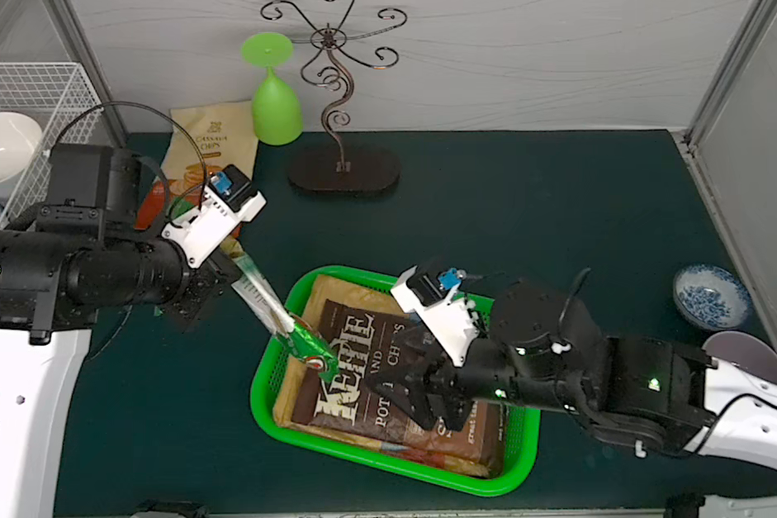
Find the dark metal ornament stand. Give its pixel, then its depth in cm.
(339, 168), 116.7 cm
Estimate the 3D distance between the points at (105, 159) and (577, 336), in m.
0.380
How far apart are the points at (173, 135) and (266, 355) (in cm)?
58.3
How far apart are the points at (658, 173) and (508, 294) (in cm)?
85.1
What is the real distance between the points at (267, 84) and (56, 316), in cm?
61.0
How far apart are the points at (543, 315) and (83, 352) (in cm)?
33.1
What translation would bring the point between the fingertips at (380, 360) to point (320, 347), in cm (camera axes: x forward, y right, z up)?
-0.1, -6.1, 1.4
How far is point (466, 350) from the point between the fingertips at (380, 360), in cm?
11.1
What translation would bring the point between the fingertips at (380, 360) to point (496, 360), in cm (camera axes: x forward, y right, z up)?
-9.1, 10.4, 2.5
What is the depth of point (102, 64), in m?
1.123
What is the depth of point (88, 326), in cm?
42.8
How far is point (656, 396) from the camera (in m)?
0.461
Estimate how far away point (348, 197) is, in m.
1.142
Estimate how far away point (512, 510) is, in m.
0.809
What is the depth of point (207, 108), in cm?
120.6
